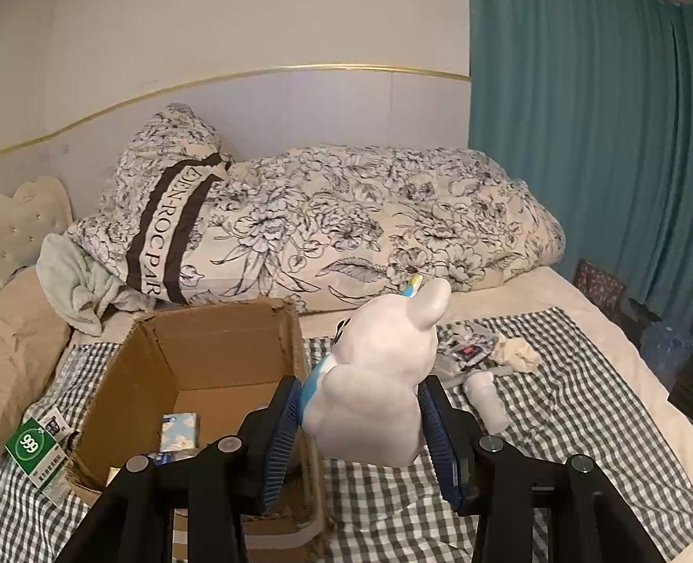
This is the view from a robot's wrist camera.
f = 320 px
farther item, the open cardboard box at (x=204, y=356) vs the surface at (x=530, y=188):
surface at (x=530, y=188)
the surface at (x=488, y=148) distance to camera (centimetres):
128
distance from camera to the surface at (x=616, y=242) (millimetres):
1532
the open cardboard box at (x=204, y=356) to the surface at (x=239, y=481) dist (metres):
0.40
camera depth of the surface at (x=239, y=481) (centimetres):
6
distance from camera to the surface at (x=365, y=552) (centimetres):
24
